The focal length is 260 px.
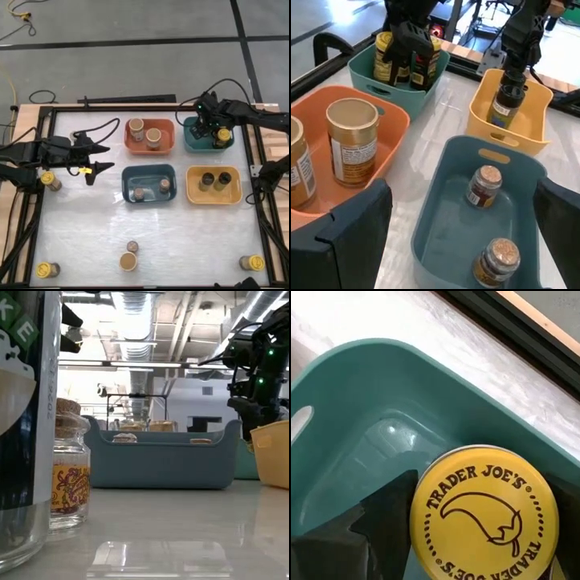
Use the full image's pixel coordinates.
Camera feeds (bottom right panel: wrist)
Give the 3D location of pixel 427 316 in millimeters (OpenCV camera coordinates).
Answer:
(-7, -96, 212)

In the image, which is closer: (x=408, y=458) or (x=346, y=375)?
(x=346, y=375)

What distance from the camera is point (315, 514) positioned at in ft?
0.59

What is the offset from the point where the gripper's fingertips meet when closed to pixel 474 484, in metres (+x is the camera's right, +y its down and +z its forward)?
(-0.005, -0.004, -0.026)

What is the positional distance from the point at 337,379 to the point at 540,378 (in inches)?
6.45

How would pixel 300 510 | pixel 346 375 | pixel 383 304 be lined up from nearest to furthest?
pixel 346 375, pixel 300 510, pixel 383 304

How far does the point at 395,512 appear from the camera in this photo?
7.9 centimetres

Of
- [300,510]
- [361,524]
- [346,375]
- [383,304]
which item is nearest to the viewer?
[361,524]

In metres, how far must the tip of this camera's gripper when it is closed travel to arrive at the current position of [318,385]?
0.08

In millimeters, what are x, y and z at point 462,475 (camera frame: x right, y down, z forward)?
(9, 13, 83)

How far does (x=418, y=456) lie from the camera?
0.19 metres

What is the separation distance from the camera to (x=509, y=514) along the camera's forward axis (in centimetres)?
8.1

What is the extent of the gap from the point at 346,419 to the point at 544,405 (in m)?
0.16

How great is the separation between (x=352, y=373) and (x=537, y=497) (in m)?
0.10

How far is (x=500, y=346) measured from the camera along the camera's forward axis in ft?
0.71

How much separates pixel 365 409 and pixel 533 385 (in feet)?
0.45

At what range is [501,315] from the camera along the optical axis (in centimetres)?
20.5

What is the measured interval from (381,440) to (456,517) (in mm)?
119

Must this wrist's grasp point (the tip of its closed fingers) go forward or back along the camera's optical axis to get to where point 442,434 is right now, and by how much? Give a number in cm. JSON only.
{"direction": "forward", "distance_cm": 8.2}

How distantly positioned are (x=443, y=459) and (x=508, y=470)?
21 millimetres

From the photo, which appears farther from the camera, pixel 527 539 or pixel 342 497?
pixel 342 497

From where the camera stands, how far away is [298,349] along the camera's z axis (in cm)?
19.8

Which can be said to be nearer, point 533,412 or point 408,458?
point 408,458

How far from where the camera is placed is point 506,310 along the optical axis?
0.21m

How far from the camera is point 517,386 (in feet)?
0.70

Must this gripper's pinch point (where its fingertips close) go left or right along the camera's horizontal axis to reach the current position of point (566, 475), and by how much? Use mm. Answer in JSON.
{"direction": "right", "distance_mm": 53}

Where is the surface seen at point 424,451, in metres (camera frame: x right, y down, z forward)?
(-0.008, 0.012, 0.192)
